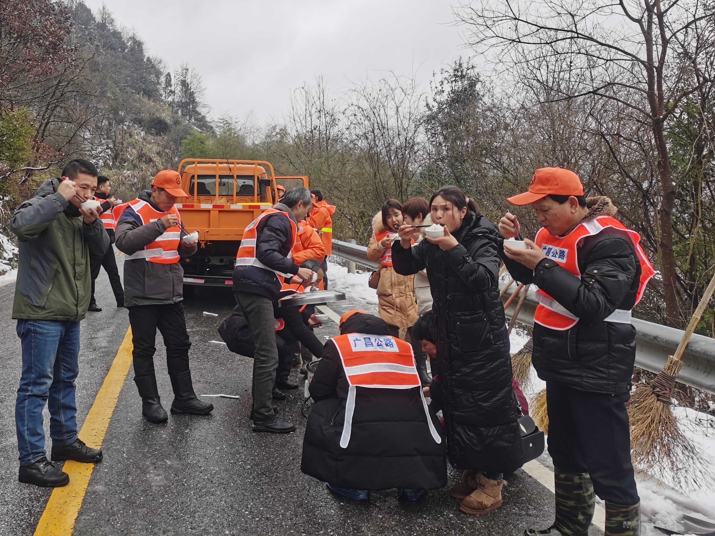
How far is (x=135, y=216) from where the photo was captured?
4.36 metres

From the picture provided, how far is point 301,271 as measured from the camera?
436cm

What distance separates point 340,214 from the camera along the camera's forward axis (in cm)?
1558

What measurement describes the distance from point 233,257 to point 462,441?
683 cm

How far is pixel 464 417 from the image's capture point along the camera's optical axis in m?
2.98

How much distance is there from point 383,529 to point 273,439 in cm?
135

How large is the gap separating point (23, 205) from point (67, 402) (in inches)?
51.1

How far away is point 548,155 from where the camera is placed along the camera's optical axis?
778 centimetres

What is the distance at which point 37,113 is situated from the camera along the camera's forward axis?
2009cm

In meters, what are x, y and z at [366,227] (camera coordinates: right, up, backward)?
(0.23, 1.05, -14.33)

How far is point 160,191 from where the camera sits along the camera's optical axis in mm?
4321

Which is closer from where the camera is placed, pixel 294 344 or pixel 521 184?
pixel 294 344

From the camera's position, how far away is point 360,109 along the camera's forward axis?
13448 millimetres

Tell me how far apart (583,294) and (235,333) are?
10.2 feet

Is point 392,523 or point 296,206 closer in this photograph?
point 392,523

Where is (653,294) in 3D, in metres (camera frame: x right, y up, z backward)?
(3.03, -0.27, -5.71)

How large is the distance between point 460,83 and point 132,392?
1481 centimetres

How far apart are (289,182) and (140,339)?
1498cm

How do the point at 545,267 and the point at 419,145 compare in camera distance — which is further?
the point at 419,145

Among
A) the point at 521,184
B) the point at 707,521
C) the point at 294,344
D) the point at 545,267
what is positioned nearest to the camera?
the point at 545,267

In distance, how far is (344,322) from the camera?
3433 mm

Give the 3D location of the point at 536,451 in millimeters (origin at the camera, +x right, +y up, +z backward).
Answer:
(1072, -1102, -3326)

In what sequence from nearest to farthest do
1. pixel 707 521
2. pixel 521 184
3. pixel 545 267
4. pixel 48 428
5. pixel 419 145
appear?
pixel 545 267 → pixel 707 521 → pixel 48 428 → pixel 521 184 → pixel 419 145
